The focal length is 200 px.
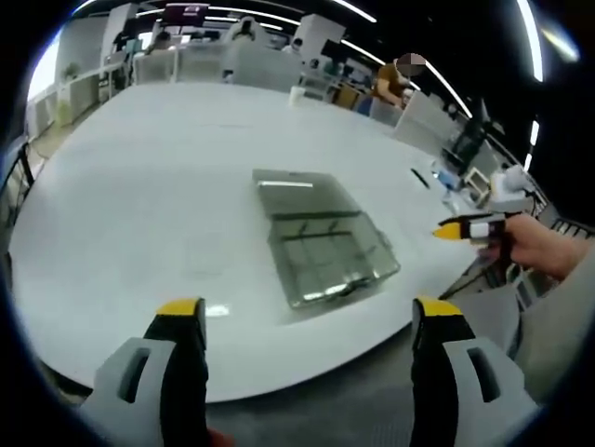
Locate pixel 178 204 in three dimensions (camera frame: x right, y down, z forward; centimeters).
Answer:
(-19.7, -1.9, 25.8)

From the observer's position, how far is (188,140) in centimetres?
37.5

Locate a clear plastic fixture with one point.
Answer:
(326, 251)

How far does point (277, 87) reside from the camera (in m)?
1.076

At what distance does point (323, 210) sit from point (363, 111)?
5.004 ft

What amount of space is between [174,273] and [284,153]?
0.363 meters

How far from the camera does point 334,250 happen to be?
11.92 inches

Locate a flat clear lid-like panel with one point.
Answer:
[297, 191]

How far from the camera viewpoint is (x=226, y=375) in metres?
0.138

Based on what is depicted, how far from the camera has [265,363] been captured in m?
0.163

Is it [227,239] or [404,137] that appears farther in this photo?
[404,137]

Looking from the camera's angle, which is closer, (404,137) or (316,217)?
(316,217)

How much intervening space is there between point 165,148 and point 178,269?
292mm

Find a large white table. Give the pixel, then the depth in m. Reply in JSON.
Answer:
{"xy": [139, 186], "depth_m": 0.246}

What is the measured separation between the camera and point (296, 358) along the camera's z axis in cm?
17.7

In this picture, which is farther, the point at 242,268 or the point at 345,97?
the point at 345,97

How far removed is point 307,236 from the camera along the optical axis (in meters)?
0.304

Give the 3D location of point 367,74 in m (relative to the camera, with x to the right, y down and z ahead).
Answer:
(1.466, -3.363, 3.655)

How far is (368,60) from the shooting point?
3371mm

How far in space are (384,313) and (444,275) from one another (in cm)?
23.0
